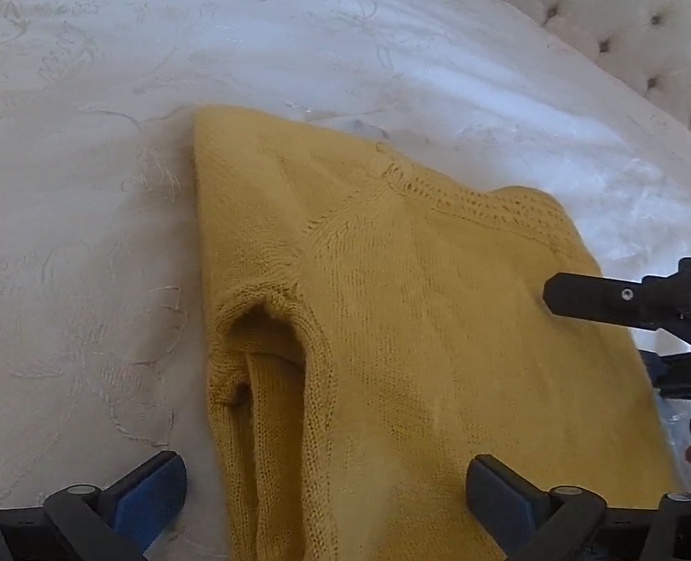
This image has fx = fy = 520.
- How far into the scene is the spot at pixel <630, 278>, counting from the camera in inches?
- 14.6 inches
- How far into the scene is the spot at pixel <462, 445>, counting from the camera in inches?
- 5.9 inches
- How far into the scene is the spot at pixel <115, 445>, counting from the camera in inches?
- 4.7 inches
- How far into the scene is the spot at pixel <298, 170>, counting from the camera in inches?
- 8.4 inches
